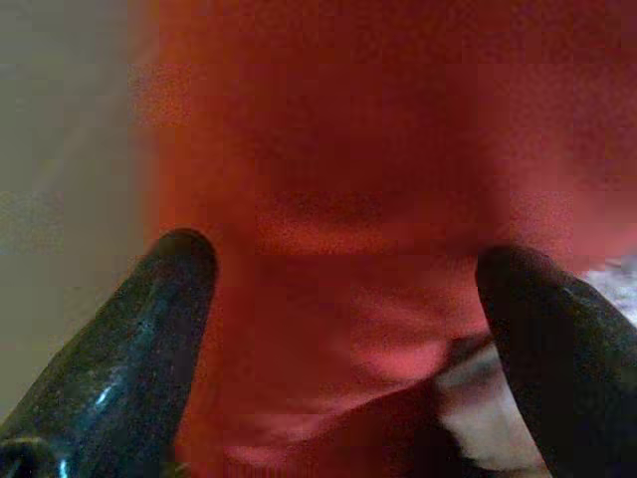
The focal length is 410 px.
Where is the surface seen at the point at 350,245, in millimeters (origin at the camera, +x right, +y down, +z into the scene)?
(8, 2, 94)

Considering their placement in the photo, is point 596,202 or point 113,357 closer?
point 113,357

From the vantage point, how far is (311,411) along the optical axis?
0.169 meters

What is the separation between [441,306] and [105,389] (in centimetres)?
7.9

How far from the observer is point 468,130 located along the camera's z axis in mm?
74

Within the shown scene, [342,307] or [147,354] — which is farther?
[342,307]

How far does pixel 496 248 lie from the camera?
8.0 cm

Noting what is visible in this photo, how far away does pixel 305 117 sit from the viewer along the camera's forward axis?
79 millimetres

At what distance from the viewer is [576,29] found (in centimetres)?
6.3

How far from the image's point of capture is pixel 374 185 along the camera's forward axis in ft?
0.277

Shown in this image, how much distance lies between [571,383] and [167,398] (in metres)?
0.070

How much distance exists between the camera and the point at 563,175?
8.0 cm

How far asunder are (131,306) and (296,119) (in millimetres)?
46

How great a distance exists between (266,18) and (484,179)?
5.1 centimetres

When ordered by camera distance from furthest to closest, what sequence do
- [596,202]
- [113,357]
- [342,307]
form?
[342,307], [596,202], [113,357]

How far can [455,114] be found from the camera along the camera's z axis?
0.073 m

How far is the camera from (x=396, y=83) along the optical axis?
7.1 cm

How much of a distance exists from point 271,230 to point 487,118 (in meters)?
0.053

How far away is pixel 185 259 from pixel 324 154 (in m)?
0.035

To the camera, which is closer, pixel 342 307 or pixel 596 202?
pixel 596 202

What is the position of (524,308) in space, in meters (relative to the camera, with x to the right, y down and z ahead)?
(0.040, 0.014, 0.077)

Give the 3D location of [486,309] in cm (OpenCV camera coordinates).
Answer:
(3.6, 1.5, 8.5)

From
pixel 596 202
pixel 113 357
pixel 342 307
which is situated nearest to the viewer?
pixel 113 357
